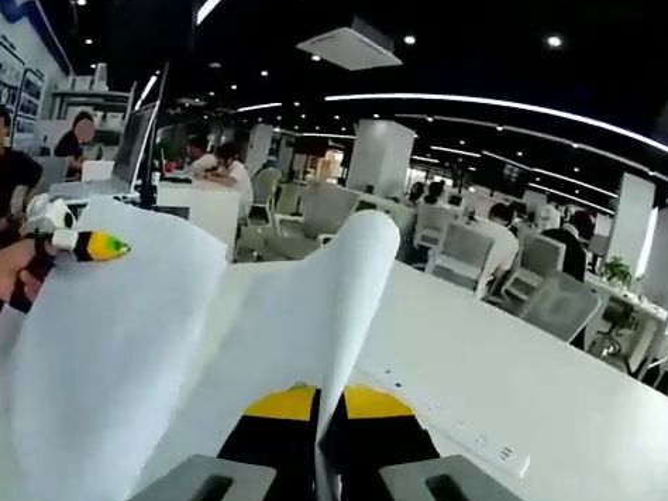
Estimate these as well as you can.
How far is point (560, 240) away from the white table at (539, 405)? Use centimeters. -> 185 cm.
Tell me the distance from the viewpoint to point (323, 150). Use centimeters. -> 544 cm.
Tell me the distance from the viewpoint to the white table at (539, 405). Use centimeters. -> 38 cm.
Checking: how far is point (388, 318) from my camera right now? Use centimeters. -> 64 cm.
